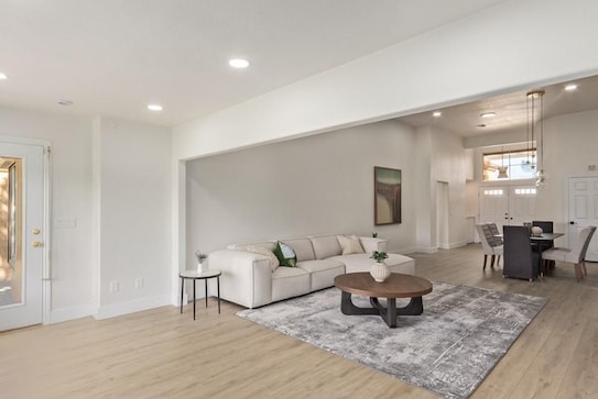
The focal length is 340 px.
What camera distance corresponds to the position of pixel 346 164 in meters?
7.41

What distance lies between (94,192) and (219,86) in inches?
94.3

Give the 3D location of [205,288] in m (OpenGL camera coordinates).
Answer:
(-1.37, -1.30, -4.90)

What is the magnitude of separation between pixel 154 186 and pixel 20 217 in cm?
153

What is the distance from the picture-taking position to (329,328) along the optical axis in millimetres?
3745

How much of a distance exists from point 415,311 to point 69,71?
165 inches

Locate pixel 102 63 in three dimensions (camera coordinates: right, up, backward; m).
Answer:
(-1.50, 1.04, -2.57)

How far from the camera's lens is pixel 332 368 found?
2.88 m

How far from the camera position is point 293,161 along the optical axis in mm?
6241

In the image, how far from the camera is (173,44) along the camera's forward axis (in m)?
2.32

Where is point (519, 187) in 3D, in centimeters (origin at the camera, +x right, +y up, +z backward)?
(666, 36, -1080)

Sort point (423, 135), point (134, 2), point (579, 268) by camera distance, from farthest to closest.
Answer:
point (423, 135)
point (579, 268)
point (134, 2)

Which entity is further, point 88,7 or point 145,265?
point 145,265

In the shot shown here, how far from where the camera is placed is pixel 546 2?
1830 mm

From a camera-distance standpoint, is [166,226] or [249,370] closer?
[249,370]

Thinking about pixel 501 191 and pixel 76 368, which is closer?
pixel 76 368

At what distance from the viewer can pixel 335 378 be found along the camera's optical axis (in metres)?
2.72

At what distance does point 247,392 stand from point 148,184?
10.2 feet

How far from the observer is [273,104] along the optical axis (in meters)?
3.25

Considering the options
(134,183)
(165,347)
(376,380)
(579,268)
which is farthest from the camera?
(579,268)

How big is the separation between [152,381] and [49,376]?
0.90 meters

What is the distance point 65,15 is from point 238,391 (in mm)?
2706

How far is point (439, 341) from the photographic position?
3.41 meters
